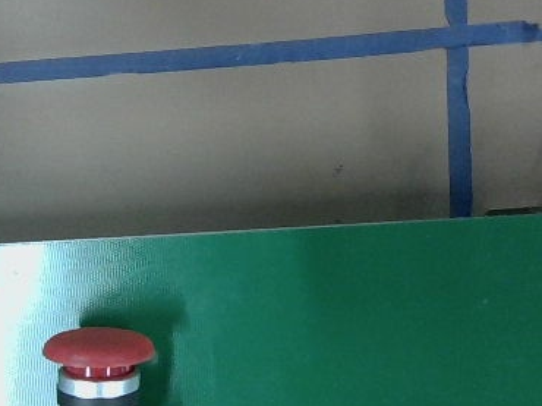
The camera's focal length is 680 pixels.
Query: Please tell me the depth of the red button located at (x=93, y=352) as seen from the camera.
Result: About 24.6cm
